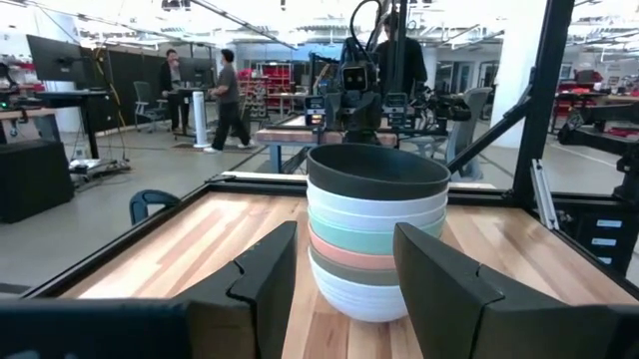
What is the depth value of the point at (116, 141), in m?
5.04
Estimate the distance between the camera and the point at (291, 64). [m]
5.13
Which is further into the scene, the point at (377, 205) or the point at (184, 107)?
point at (184, 107)
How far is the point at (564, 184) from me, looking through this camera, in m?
3.36
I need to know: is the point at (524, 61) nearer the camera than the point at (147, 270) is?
nope
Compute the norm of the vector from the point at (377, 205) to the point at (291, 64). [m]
5.23
